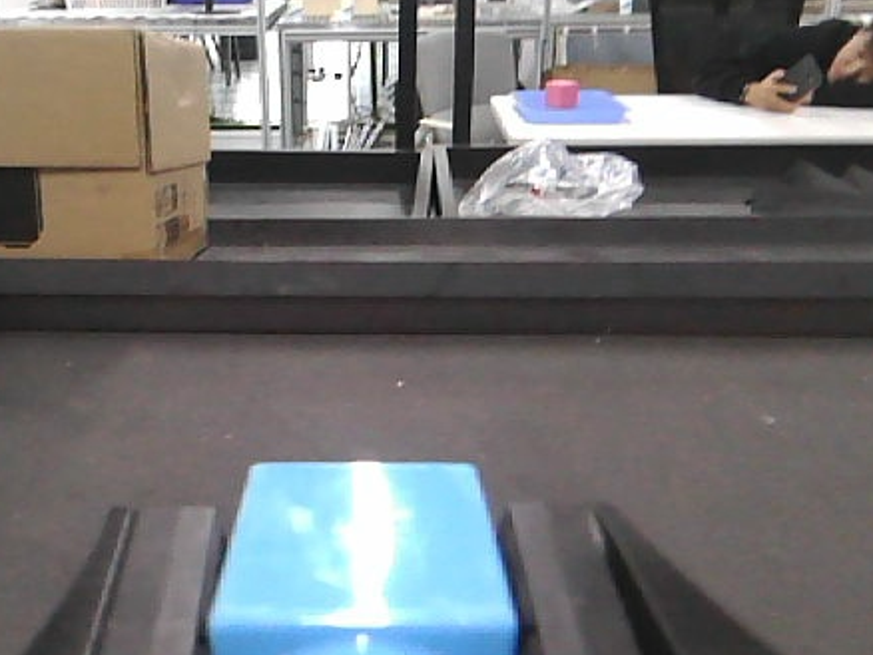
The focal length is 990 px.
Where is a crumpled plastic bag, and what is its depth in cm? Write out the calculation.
Position in the image: (555, 176)
Edge pixels: (479, 177), (641, 180)
Size in the image = sqrt((641 - 479)^2 + (180 - 177)^2) = 162 px
Physical size ≈ 26.2 cm
Distance from the camera = focal length * physical size / size in the image = 990 * 26.2 / 162 = 160.1 cm
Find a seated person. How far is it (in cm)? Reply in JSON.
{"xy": [846, 60], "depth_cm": 226.2}
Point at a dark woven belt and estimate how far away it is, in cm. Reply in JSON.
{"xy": [377, 405], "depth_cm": 81.9}
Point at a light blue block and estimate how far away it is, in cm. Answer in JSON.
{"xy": [361, 562], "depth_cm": 9.8}
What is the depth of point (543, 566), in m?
0.097
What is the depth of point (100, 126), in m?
0.934
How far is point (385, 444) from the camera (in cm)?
75.9
